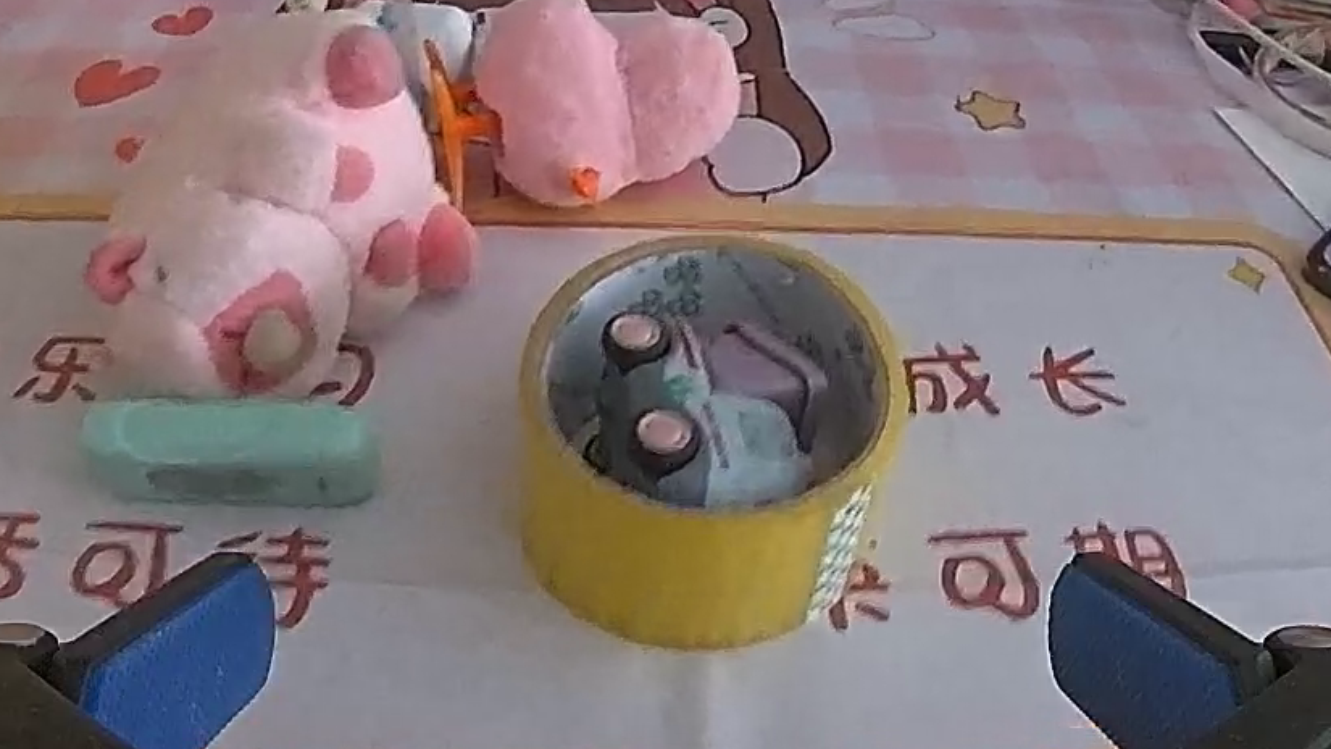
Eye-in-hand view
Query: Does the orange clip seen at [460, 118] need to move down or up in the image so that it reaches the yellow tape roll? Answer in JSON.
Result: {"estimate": "down"}
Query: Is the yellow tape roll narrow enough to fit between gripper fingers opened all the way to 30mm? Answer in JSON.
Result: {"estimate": false}
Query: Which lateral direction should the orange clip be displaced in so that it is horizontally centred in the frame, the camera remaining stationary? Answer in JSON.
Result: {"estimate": "right"}
